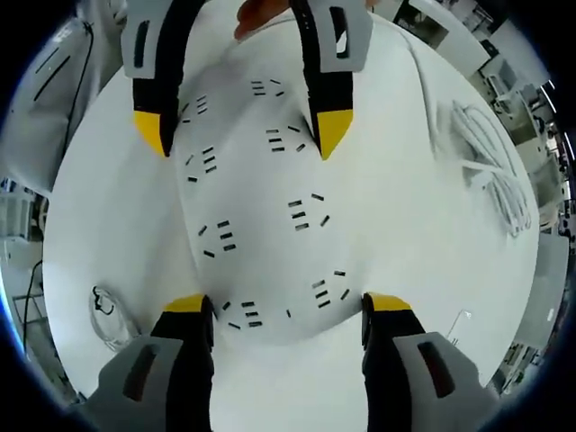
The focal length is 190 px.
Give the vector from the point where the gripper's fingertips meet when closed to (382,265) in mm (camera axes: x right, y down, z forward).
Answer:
(62, -16, 5)

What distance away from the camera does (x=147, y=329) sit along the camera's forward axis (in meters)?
0.113

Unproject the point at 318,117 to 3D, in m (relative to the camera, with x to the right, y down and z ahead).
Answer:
(0.017, -0.054, 0.094)

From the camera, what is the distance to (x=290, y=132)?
116 millimetres

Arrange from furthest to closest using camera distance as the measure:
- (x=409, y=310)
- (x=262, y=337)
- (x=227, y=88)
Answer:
(x=227, y=88) → (x=262, y=337) → (x=409, y=310)

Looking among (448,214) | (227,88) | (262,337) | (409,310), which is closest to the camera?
(409,310)

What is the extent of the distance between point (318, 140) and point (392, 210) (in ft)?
0.270

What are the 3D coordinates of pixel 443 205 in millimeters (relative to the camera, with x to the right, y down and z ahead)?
(154, -10, 141)

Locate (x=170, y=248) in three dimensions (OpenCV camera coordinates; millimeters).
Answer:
(-89, 26, 123)

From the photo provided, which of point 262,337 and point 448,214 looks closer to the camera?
point 262,337

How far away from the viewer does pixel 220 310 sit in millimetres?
98

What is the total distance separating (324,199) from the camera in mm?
113

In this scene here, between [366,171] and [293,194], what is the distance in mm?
70

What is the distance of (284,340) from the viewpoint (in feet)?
0.315

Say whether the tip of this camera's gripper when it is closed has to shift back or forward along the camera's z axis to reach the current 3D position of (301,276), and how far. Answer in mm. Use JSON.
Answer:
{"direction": "back", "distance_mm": 26}

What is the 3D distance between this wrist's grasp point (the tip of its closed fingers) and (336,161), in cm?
10.0

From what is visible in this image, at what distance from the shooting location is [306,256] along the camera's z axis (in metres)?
0.104

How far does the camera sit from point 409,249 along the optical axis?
5.31 inches

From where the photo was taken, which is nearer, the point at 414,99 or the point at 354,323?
the point at 354,323

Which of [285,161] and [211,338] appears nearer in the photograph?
[211,338]

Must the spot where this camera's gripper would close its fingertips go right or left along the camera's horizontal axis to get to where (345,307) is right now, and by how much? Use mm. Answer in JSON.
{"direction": "right", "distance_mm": 24}

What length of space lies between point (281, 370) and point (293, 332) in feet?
0.213

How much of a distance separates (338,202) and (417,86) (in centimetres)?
20.6

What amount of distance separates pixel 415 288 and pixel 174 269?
0.662 feet

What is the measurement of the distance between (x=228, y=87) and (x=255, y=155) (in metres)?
0.069

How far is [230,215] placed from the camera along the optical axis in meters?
0.104

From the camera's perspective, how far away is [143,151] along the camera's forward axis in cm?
12.8
